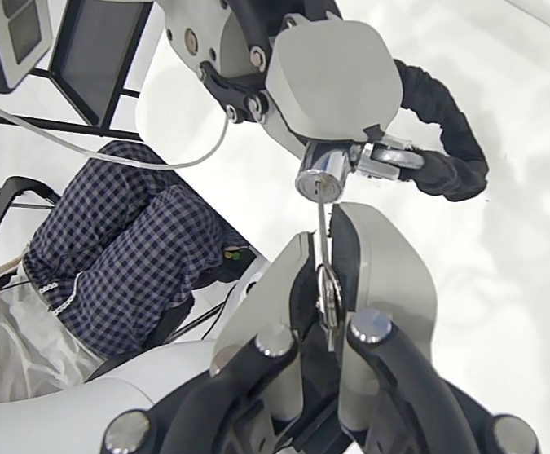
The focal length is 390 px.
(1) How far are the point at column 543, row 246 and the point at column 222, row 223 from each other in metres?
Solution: Best guess: 0.718 m.
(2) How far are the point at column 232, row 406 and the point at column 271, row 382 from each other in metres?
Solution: Best guess: 0.009 m.
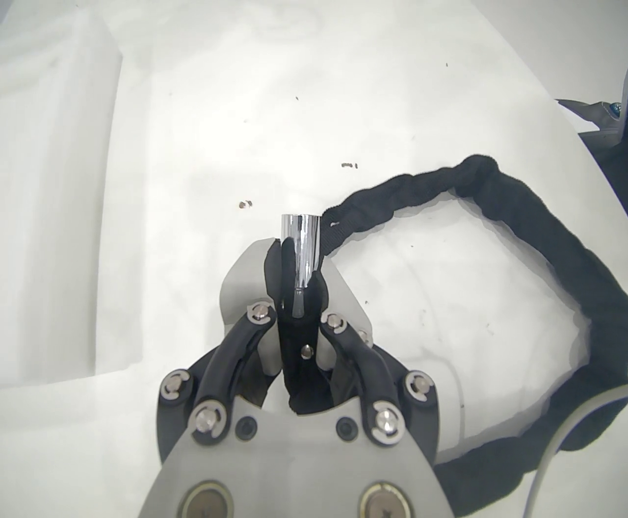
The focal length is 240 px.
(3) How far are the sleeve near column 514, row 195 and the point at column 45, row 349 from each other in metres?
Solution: Best guess: 0.279 m.
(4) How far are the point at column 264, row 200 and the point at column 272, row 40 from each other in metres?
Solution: Best guess: 0.176 m.
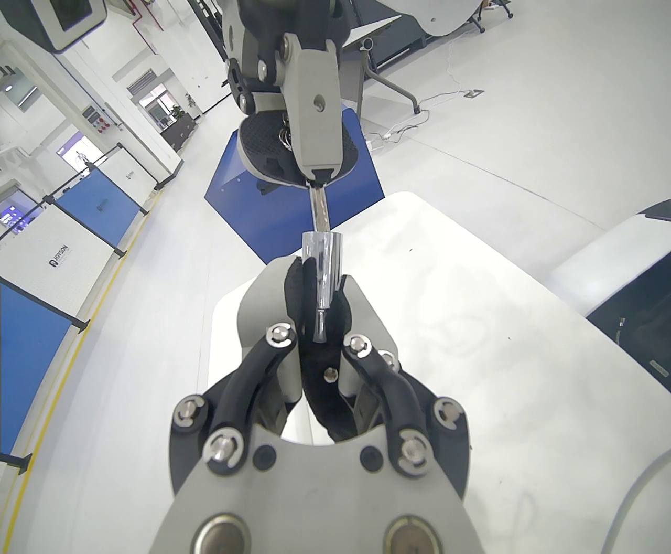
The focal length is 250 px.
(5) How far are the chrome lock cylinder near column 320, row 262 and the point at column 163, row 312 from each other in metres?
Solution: Best guess: 2.369 m.
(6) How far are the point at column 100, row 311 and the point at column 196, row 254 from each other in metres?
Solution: Best guess: 1.489 m.
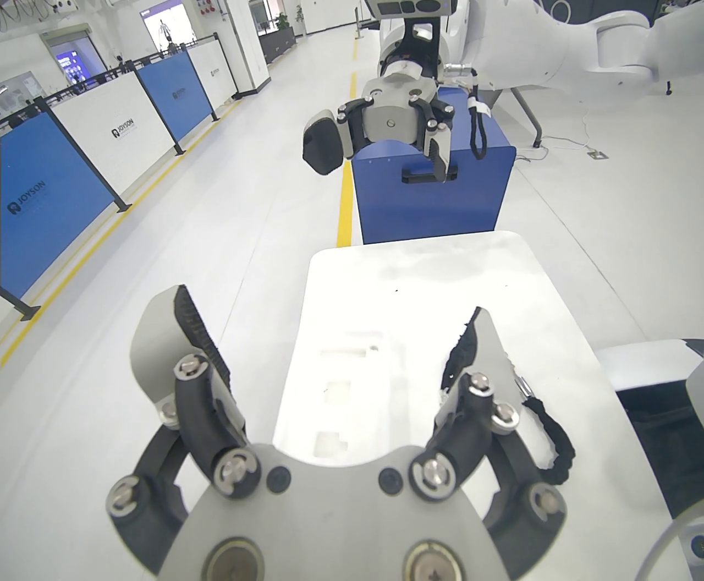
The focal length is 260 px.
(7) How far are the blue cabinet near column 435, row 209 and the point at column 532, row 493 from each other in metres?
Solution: Best guess: 0.791 m.
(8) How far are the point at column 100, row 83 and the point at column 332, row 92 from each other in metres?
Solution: Best guess: 3.080 m.
